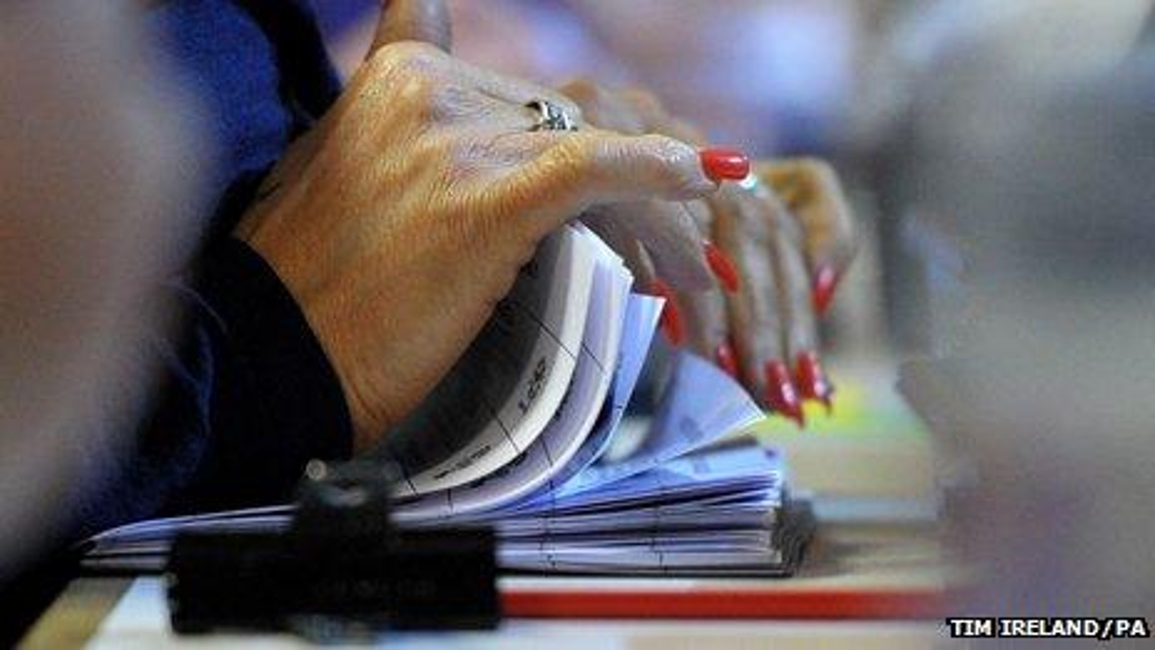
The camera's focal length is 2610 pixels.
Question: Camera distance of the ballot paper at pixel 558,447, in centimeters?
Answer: 65.1 cm

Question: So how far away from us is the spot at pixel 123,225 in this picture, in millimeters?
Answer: 560 mm

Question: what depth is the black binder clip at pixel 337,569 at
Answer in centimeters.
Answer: 59.3 cm

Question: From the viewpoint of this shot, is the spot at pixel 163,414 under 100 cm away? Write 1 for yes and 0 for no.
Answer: 1

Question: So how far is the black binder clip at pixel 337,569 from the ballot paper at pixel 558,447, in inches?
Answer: 3.2 in

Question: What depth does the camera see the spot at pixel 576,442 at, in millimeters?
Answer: 648 mm

